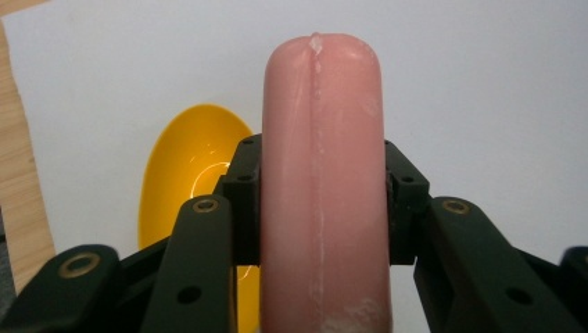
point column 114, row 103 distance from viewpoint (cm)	23.5
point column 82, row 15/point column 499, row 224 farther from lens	point column 82, row 15
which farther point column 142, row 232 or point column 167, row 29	point column 167, row 29
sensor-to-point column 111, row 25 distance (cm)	25.8
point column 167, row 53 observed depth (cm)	25.1
